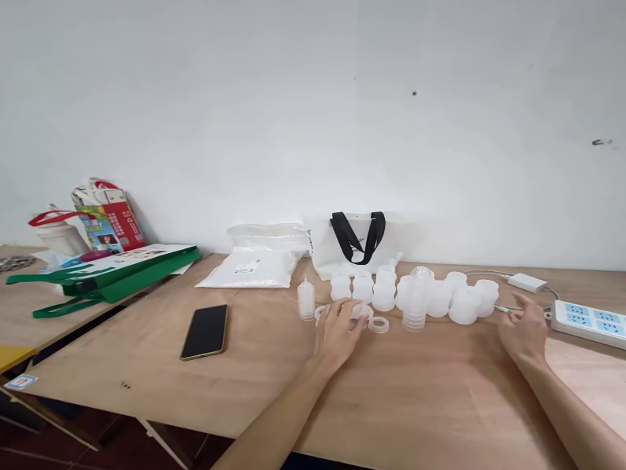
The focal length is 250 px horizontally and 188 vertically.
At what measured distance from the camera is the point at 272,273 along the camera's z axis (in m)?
0.695

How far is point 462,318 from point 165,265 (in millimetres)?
879

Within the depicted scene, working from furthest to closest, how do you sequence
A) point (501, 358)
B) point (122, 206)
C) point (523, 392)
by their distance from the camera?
point (122, 206), point (501, 358), point (523, 392)

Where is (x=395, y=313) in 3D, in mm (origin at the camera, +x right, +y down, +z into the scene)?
(186, 235, 551)

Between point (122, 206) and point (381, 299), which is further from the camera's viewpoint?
point (122, 206)

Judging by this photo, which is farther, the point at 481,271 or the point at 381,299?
the point at 481,271

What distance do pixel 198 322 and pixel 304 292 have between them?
0.267 metres

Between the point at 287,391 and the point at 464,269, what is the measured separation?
62.1 cm

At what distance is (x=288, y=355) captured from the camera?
460mm

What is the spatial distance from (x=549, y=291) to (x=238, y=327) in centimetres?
76.6

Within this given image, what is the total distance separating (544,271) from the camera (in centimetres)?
68.7

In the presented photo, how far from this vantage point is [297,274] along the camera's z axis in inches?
30.57

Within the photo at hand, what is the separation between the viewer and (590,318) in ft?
1.521

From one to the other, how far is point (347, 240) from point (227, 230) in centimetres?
49.4

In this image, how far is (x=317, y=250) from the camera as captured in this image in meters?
0.674

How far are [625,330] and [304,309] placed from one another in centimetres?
60.3

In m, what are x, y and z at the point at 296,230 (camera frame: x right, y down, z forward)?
(-0.054, -0.018, 0.822)

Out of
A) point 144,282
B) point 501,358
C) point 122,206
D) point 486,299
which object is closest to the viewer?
point 501,358

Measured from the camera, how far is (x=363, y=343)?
0.472m

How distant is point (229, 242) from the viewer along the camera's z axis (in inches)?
36.37

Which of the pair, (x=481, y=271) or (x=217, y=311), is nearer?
(x=217, y=311)

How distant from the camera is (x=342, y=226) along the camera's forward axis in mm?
583

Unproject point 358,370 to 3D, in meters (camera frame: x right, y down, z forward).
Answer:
(0.076, 0.298, 0.404)
